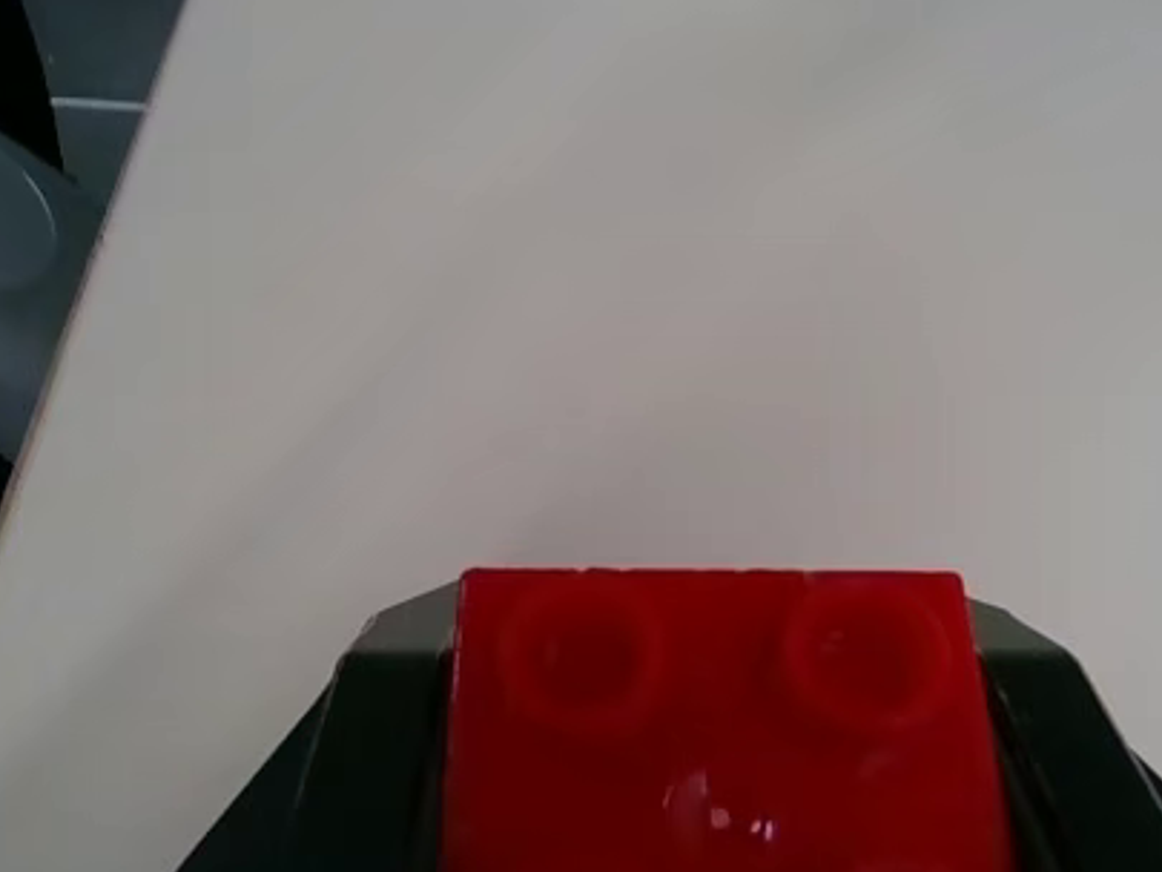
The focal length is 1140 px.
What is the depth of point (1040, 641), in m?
0.078
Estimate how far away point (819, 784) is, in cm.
6.5
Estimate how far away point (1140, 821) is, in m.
0.064
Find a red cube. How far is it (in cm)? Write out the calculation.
Pixel: (738, 850)
Edges: (440, 853), (1011, 853)
Apparent size = 1011 − 440 = 571 px
Real size ≈ 3.3 cm
Depth = focal length × real size ÷ apparent size = 1140 × 3.3 ÷ 571 = 6.6 cm
